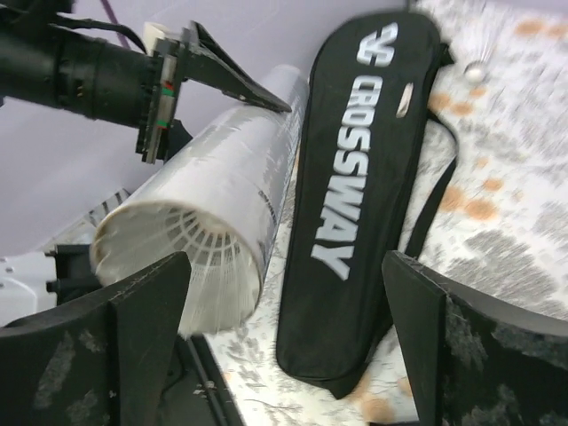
Query: If this photo were rotated 90 degrees clockwise, would the white shuttlecock at (178, 244) end up nearer the bottom or top?
Result: Top.
Query: If you slide a sheet of paper up over the printed photo from its bottom edge, which of the tube at (223, 177) or the white shuttlecock at (178, 244) gets hidden first?
Result: The white shuttlecock.
